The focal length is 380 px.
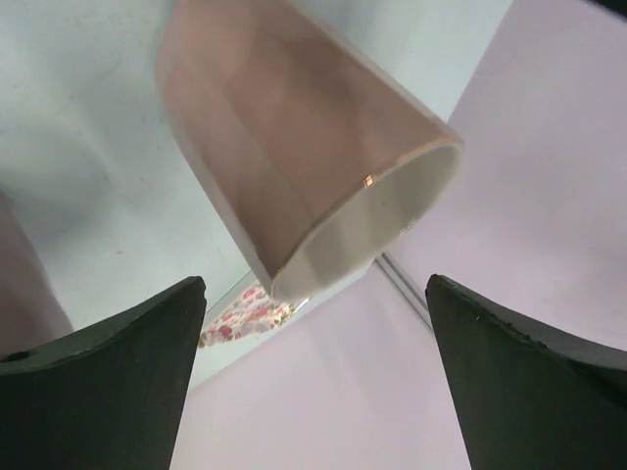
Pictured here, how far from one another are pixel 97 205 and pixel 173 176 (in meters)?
0.043

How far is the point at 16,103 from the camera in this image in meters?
0.140

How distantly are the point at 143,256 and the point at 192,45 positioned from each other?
0.576ft

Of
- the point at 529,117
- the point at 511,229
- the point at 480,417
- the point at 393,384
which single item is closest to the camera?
the point at 480,417

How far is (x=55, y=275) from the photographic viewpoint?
0.225m

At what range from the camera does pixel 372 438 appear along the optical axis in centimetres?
67.8

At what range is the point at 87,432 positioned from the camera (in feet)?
0.243

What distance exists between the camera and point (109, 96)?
0.522ft

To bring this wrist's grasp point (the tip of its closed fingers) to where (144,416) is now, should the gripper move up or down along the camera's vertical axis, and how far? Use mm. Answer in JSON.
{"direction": "down", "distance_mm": 29}

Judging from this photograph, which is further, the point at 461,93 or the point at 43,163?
the point at 461,93

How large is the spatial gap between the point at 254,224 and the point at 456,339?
71mm

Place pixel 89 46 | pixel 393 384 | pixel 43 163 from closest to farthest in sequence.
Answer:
pixel 89 46 → pixel 43 163 → pixel 393 384

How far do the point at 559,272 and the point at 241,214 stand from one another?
0.488 metres

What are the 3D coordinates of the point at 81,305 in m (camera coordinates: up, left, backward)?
(-0.047, 0.166, -0.266)

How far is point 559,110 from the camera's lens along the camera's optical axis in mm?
379

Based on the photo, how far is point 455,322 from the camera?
118 millimetres

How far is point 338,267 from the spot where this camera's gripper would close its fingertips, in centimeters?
2.2

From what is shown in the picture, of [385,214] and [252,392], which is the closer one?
[385,214]

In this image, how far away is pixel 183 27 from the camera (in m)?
0.133

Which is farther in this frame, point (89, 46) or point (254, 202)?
point (89, 46)

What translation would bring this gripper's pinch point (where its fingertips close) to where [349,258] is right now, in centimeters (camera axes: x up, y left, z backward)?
(0.7, -1.5, -2.2)

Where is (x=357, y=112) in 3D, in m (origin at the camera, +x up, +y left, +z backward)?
(0.033, -0.010, -0.102)

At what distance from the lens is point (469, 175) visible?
0.526 metres

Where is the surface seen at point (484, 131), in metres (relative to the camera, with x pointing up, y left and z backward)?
(0.131, -0.206, -0.470)

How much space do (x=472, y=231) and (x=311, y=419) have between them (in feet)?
1.403

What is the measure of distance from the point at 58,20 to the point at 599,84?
0.407 m

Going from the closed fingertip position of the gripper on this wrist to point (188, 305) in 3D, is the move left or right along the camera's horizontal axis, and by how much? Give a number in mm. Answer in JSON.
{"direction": "left", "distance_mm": 42}
